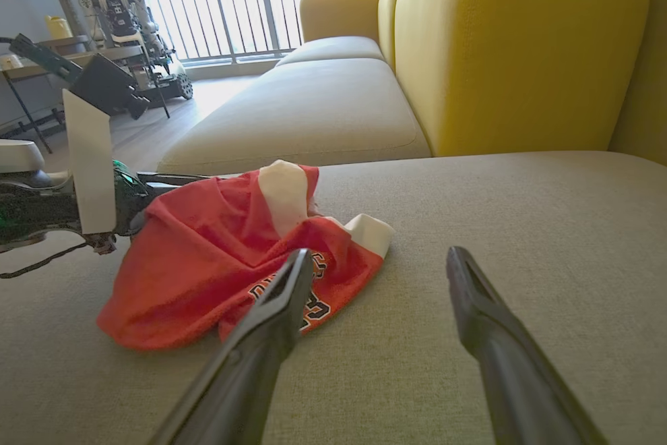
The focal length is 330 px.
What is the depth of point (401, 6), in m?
1.220
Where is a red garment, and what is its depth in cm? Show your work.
Location: (228, 224)
Edge pixels: (121, 266), (391, 235)
Size in pixels = sqrt((391 - 121)^2 + (266 - 235)^2) = 272 px
Real size ≈ 19.3 cm
Distance from the camera = focal length * real size / size in pixels = 330 * 19.3 / 272 = 23.4 cm
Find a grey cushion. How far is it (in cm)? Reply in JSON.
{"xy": [647, 277], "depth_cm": 24.8}
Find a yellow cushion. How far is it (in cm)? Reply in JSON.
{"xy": [518, 29], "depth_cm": 50.9}
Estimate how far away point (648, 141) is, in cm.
53.4
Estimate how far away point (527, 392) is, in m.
0.063
